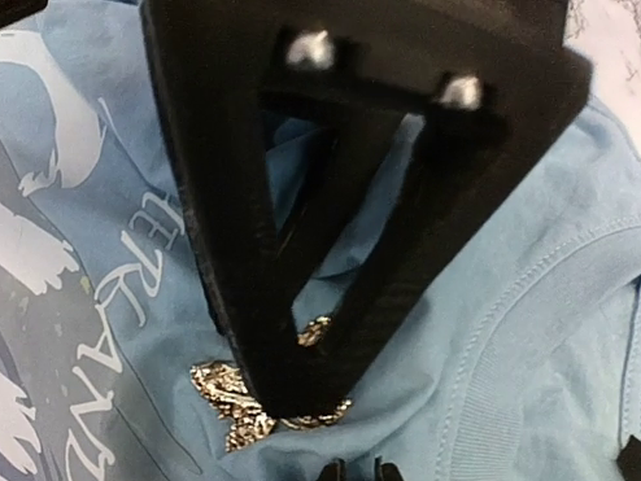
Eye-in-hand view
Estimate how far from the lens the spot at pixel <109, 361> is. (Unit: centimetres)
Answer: 10.5
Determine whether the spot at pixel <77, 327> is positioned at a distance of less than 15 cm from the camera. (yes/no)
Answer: Yes.
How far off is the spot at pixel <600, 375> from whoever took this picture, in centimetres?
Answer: 11.0
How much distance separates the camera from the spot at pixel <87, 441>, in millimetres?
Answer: 97
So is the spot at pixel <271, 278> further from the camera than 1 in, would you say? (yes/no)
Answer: Yes.
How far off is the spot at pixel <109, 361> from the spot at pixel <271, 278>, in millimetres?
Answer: 75
